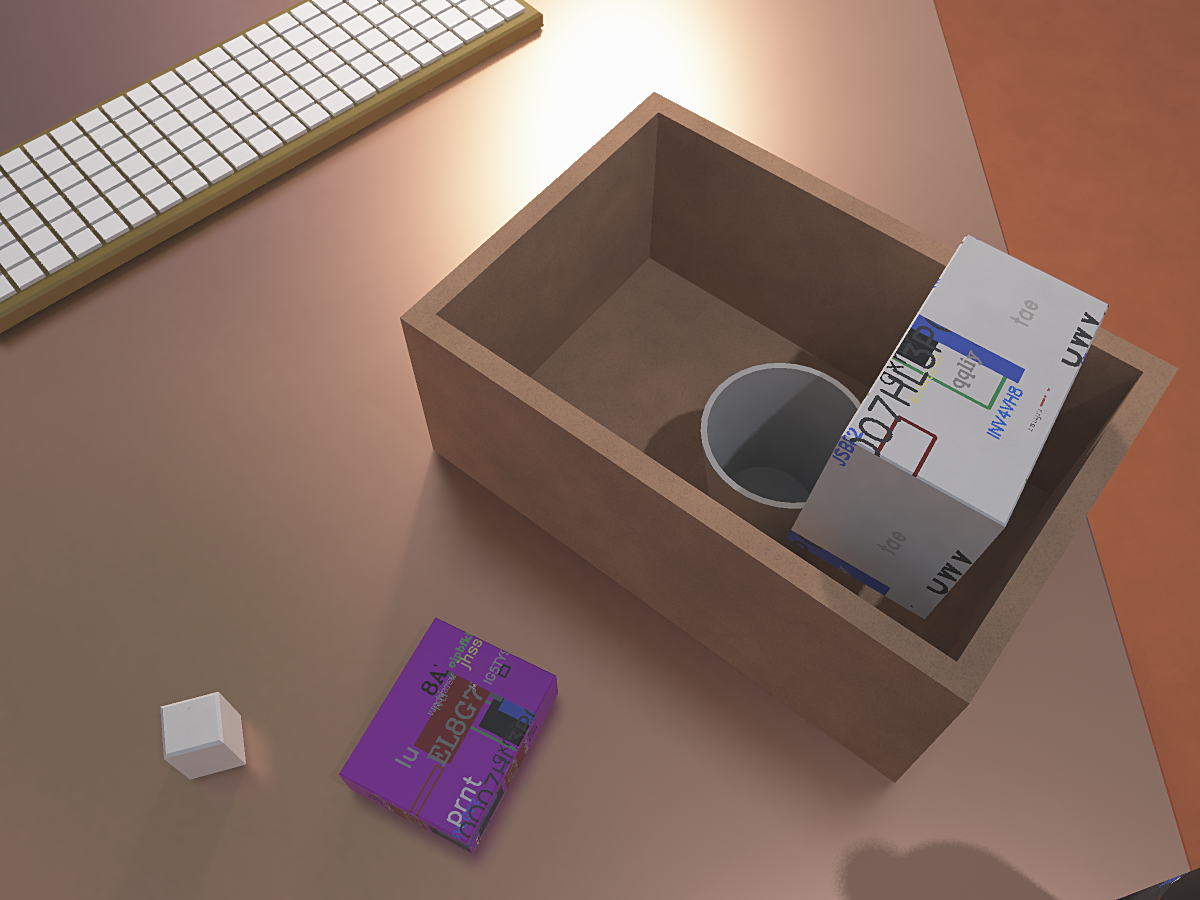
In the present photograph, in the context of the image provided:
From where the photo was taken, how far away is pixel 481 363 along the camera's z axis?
0.491 meters

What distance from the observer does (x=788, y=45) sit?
788mm

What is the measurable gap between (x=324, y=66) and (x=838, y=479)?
0.515m

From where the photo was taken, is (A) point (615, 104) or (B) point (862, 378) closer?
(B) point (862, 378)

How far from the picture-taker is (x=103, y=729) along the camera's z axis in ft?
1.718

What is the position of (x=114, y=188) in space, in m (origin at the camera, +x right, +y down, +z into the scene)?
(-0.314, -0.169, 0.691)

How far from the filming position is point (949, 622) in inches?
21.67

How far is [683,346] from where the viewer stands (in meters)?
0.641

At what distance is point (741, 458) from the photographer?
1.914 feet

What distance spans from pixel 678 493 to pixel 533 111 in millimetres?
399

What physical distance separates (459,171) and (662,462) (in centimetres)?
26.3

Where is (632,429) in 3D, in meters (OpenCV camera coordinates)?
(0.019, -0.012, 0.611)

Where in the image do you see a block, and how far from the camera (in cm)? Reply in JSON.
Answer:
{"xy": [202, 735], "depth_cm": 48.3}

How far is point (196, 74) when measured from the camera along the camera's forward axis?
0.745m

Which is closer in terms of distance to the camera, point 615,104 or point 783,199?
point 783,199

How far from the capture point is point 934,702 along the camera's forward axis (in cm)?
42.7

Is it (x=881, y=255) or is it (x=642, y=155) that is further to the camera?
(x=642, y=155)

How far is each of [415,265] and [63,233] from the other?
21.9 centimetres
